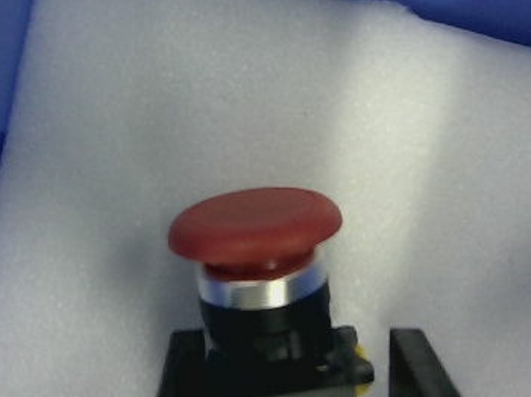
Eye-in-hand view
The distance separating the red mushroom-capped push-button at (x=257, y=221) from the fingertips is 3.9 centimeters.
